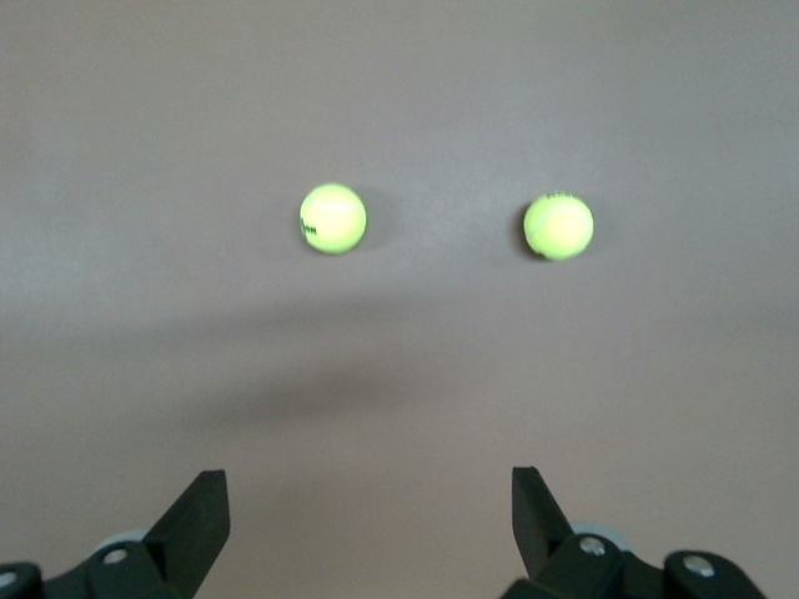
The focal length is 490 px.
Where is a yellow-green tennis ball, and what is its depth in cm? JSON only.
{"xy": [331, 211], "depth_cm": 47.6}
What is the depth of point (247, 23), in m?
0.501
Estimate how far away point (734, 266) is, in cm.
53.1
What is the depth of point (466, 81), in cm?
50.9
